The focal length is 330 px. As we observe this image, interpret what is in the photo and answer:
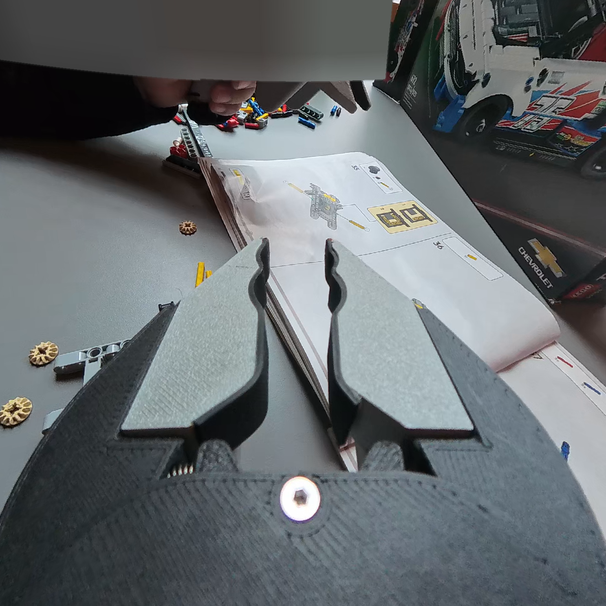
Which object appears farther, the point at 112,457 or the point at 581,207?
the point at 581,207

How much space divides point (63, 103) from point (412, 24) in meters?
0.45

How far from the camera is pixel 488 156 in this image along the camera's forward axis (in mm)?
332

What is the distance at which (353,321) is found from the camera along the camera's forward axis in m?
0.09

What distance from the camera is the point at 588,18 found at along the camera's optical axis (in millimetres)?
234

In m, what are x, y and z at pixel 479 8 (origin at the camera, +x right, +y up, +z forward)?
(0.191, 0.320, 0.329)

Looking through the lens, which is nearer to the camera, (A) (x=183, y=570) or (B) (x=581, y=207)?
(A) (x=183, y=570)

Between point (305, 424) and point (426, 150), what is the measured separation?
0.38 metres

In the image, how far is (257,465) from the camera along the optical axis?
16.9 centimetres

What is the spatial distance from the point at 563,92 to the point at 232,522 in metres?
0.36

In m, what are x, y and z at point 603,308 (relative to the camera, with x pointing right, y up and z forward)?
(0.257, -0.003, 0.288)

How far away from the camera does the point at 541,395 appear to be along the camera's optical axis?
0.22 metres

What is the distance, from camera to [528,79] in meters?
0.28

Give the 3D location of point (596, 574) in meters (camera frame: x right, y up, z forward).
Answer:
(0.041, -0.037, 0.050)

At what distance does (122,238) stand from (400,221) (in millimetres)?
236

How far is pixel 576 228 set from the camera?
254 millimetres

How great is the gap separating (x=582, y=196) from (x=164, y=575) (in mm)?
329

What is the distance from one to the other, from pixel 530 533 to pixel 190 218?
0.868 feet

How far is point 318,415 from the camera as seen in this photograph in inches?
7.44

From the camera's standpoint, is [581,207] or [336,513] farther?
[581,207]

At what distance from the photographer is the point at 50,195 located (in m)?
0.25
